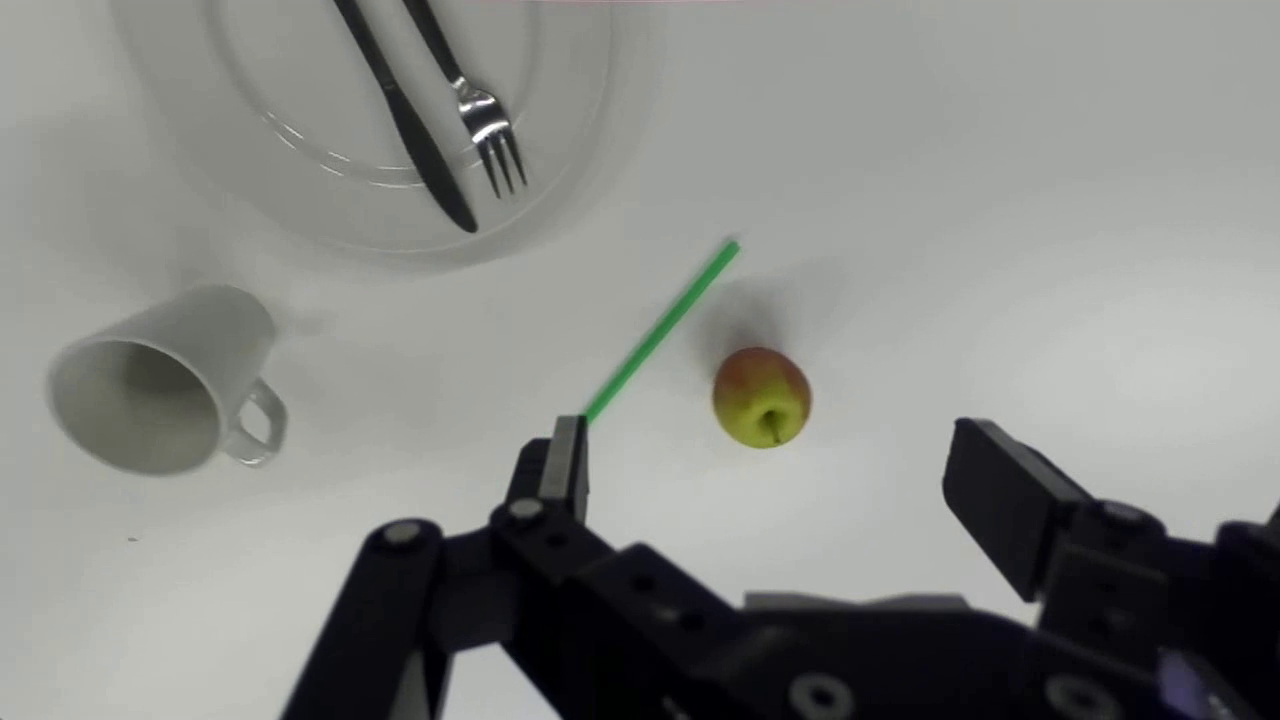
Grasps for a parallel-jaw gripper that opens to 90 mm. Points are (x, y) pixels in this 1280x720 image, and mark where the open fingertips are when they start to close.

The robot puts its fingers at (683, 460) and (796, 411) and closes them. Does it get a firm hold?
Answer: No

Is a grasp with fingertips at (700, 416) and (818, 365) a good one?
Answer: Yes

